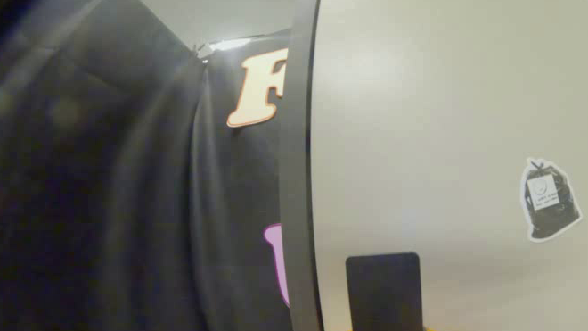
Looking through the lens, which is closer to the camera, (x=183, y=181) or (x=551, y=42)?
(x=551, y=42)

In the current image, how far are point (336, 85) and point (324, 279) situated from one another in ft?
0.414

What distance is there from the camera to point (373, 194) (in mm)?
144

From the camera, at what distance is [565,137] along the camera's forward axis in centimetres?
11.6

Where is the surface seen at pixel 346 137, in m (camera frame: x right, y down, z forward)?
(0.027, -0.017, 0.156)

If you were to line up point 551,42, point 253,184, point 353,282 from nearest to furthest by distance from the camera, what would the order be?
point 353,282 < point 551,42 < point 253,184

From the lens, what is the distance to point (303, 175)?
0.161m

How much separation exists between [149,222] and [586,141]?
805 mm

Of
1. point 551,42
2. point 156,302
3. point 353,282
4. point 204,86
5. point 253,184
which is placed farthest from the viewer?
point 204,86

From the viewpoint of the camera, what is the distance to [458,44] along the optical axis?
0.153m

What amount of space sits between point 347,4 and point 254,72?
802mm

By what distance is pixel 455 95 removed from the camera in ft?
0.468

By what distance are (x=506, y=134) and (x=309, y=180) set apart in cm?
11.4

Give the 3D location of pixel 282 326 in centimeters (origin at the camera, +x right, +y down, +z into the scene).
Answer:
(-6.2, 47.0, 66.7)

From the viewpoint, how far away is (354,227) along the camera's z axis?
14.3 centimetres

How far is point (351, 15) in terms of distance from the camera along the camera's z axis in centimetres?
18.3

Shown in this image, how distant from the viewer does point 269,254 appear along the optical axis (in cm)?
73.6

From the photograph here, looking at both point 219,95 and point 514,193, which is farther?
point 219,95

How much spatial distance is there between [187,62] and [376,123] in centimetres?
93.6

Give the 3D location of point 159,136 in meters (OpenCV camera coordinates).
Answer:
(-0.386, -0.107, 0.762)

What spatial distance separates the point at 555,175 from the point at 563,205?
0.021 m

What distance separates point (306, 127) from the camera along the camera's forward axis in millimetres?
168

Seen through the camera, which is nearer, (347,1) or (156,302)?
(347,1)
